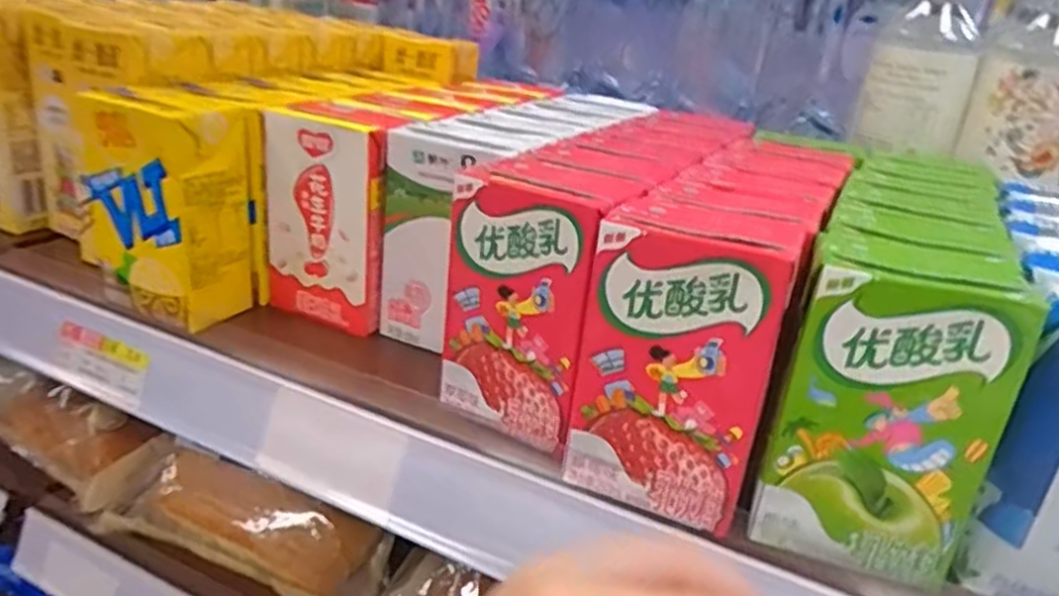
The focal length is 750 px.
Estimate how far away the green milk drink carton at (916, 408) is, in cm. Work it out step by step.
Endpoints: (952, 250), (867, 573)
True size ≈ 11.4 cm
Size in the image = sqrt((952 - 867)^2 + (573 - 250)^2) = 334 px
Depth = focal length * true size / size in the image = 750 * 11.4 / 334 = 25.6 cm
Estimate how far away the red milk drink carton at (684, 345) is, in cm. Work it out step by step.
Endpoints: (716, 210), (635, 506)
True size ≈ 11.1 cm
Size in the image = sqrt((716 - 635)^2 + (506 - 210)^2) = 307 px
Depth = focal length * true size / size in the image = 750 * 11.1 / 307 = 27.1 cm
